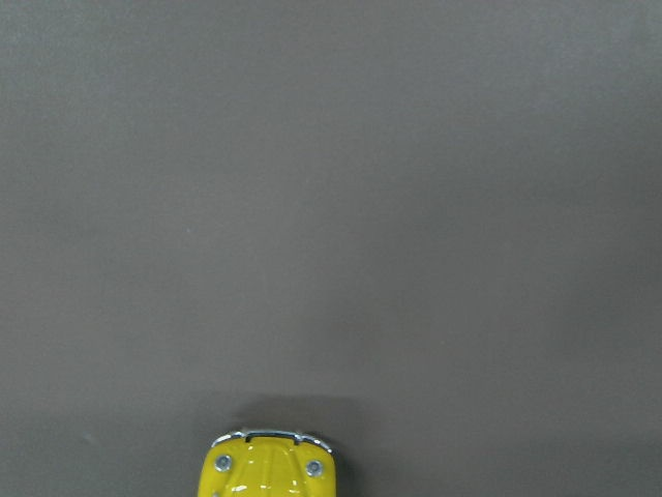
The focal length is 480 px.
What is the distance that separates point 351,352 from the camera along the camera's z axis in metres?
0.19

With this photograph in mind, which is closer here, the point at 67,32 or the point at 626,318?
the point at 67,32

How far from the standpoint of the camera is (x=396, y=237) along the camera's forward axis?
190mm

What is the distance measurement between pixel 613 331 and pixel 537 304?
0.117 feet

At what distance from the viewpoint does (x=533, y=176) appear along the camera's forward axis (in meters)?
0.19

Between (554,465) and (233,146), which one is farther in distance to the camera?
(554,465)

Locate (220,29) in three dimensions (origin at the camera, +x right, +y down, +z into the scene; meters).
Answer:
(-0.041, -0.082, 0.178)

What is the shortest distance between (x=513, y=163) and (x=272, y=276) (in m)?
0.10

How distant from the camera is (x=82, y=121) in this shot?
7.06 inches

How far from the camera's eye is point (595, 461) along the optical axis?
0.20 metres

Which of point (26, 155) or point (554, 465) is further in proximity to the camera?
point (554, 465)

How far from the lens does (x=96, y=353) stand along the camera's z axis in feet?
0.62

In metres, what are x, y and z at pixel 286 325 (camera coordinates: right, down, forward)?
(-0.018, 0.030, 0.191)

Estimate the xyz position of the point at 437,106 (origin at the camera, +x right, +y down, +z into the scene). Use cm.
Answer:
(4.1, -5.6, 18.6)

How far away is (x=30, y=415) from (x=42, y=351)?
0.03 metres

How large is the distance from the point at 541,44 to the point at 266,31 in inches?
4.17

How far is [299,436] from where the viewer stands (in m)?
0.19

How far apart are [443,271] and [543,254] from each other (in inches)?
1.64

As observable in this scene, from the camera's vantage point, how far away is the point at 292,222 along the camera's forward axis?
18.7 cm

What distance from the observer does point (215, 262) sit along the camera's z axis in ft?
0.61

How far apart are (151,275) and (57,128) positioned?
0.212 ft
